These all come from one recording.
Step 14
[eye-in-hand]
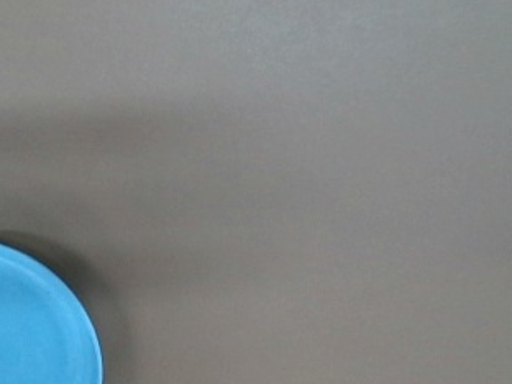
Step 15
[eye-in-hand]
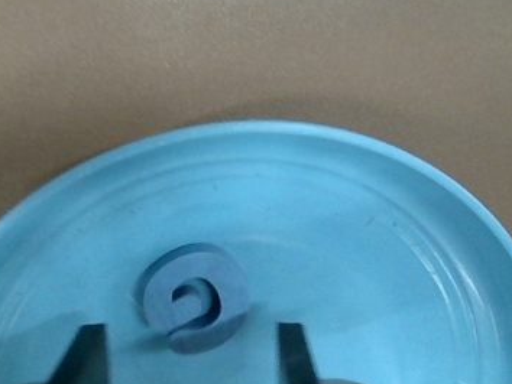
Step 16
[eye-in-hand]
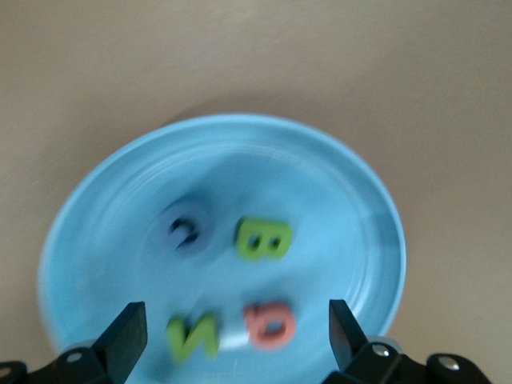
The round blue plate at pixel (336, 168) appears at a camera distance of 0.165 m.
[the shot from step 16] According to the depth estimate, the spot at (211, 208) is 0.177 m from the camera.
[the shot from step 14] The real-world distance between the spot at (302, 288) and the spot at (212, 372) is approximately 0.094 m.
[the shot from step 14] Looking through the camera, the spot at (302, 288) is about 0.472 m away.
